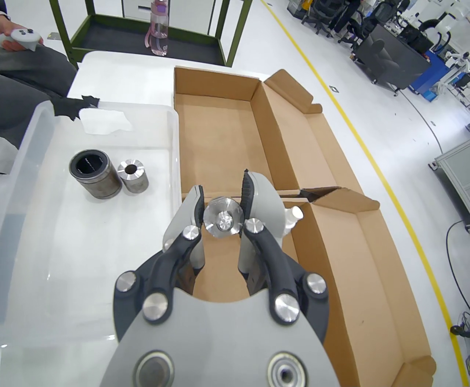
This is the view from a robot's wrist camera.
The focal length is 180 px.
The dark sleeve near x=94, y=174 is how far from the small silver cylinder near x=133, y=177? Roughly 5cm
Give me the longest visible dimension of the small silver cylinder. Roughly 6cm
